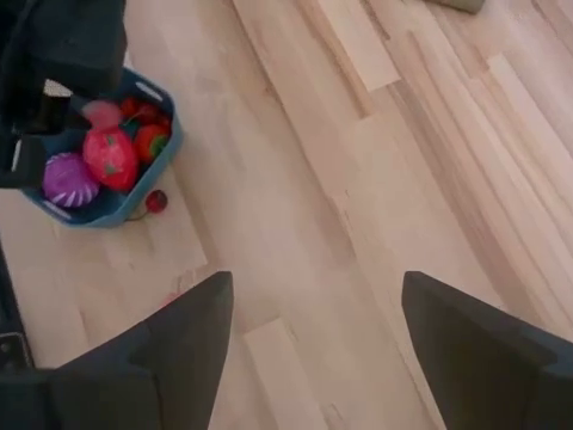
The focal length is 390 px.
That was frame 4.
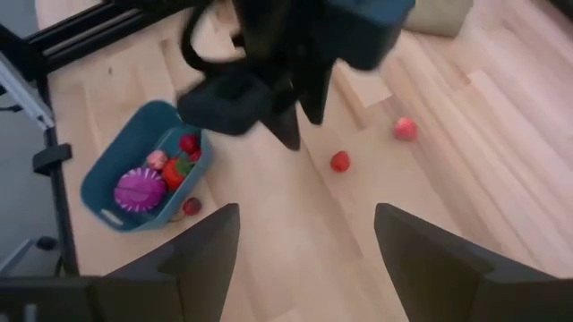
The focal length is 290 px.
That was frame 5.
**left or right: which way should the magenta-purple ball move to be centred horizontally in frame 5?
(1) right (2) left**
1

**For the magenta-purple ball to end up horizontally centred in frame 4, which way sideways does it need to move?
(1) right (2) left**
1

